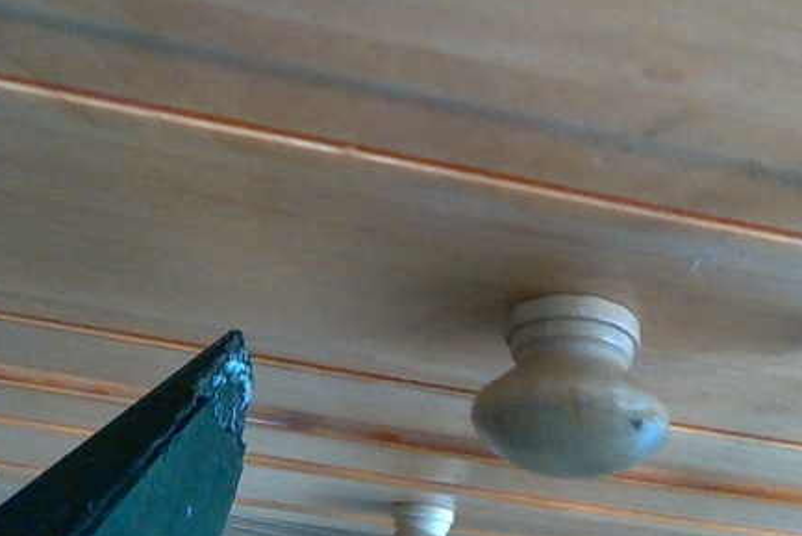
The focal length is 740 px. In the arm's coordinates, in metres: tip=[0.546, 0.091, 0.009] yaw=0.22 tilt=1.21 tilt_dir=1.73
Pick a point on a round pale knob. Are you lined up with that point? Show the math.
Round pale knob: pixel (563, 414)
Going straight down, the gripper lands at: (539, 347)
Offset right in the picture ≈ 0.000 m
Offset up in the picture ≈ -0.012 m
Picture right, in the arm's axes = (cos(yaw), sin(yaw)) = (cos(0.22), sin(0.22)) = (0.976, 0.218)
Picture up, in the arm's axes = (-sin(yaw), cos(yaw)) = (-0.218, 0.976)
Move = offset right * picture right + offset up * picture up = 0.000 * (0.976, 0.218) + (-0.012) * (-0.218, 0.976) = (0.003, -0.012) m
Goal = tip + move = (0.546, 0.091) + (0.003, -0.012) = (0.549, 0.079) m
Length of the move = sqrt(0.003^2 + (-0.012)^2) = 0.012 m
Lined up (within 0.02 m)? 0.012 < 0.02, so yes
